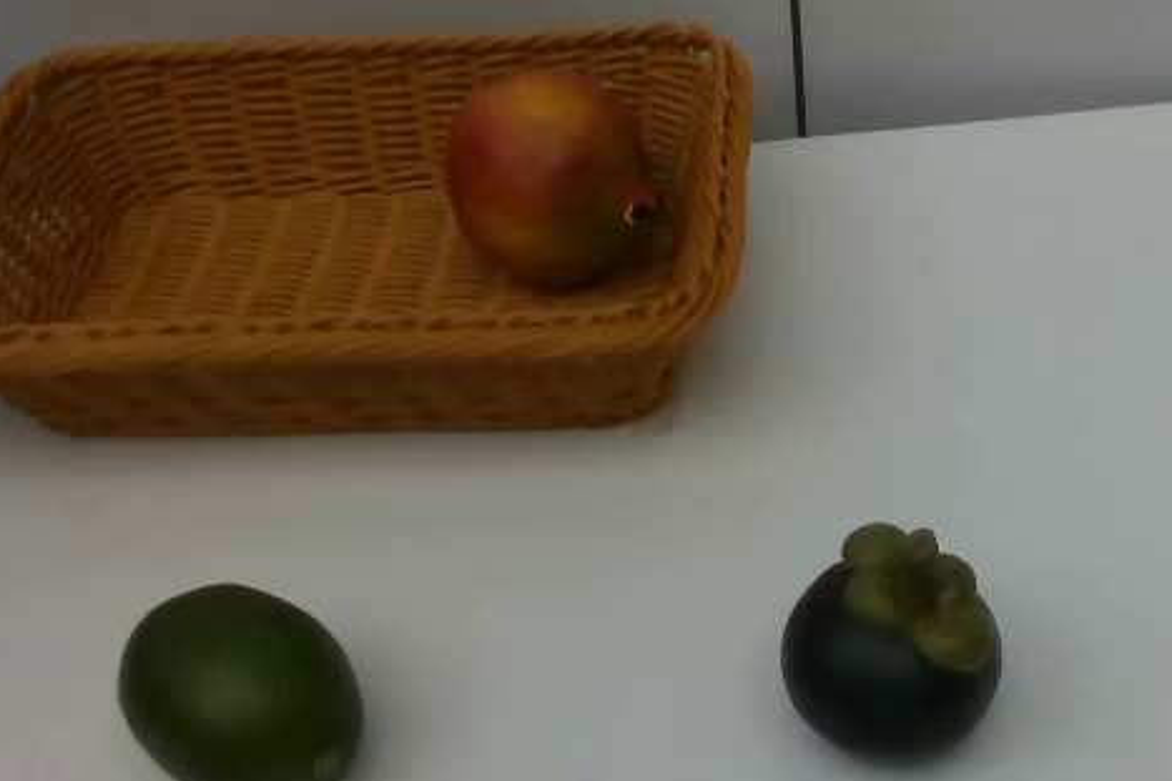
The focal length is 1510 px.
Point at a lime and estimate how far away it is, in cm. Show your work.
Pixel: (237, 689)
Edge pixels: (125, 656), (360, 735)
Apparent span = sqrt((360 - 125)^2 + (735 - 656)^2) = 248 px
Real span ≈ 6.6 cm
Depth = focal length * real span / apparent span = 1510 * 6.6 / 248 = 40.2 cm
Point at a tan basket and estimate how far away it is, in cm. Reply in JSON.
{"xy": [232, 254], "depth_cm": 61.7}
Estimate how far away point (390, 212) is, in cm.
63.0
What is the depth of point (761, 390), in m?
0.55
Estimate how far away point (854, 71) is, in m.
0.65
